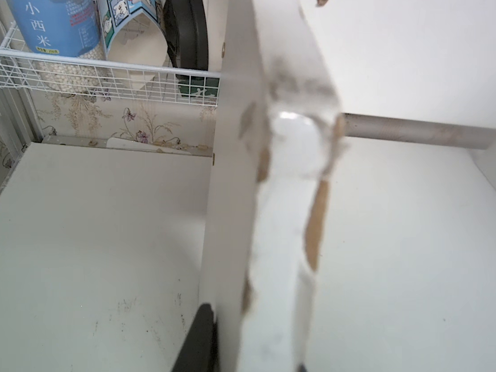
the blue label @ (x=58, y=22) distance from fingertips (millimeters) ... 232
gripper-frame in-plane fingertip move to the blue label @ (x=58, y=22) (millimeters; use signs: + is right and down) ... -135, -64
